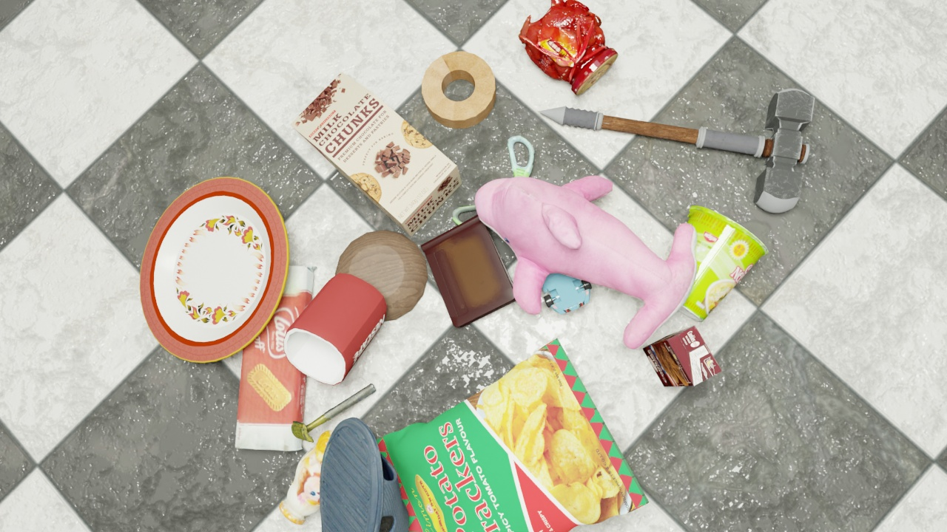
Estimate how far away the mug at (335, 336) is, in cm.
79.0
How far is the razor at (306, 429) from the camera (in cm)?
79.5
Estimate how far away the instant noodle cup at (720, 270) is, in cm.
77.8
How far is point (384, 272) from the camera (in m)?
0.819
